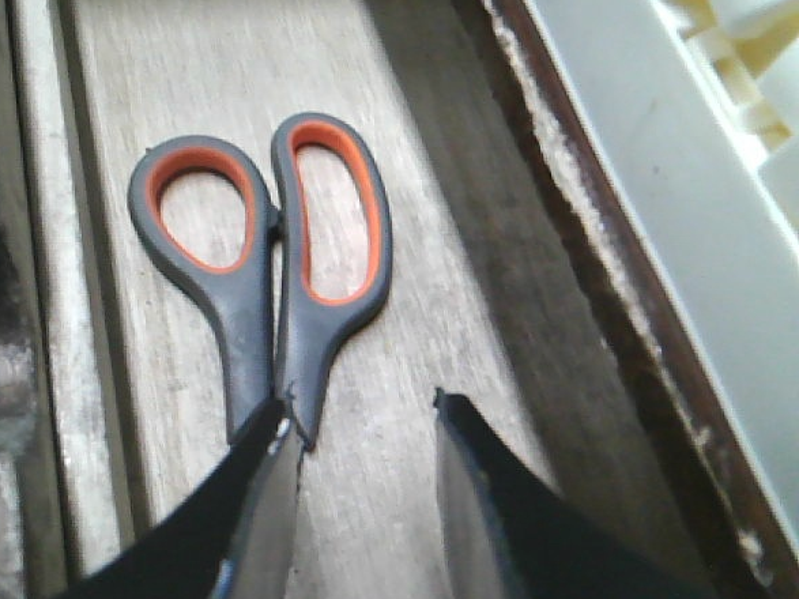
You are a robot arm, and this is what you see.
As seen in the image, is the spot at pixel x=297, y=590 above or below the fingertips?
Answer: Below.
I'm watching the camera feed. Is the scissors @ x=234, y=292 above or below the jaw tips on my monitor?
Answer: Above.
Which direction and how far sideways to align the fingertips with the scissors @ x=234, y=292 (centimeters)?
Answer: Left 3.7 cm.
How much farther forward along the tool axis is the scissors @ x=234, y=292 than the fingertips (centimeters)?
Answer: 7.4 cm.
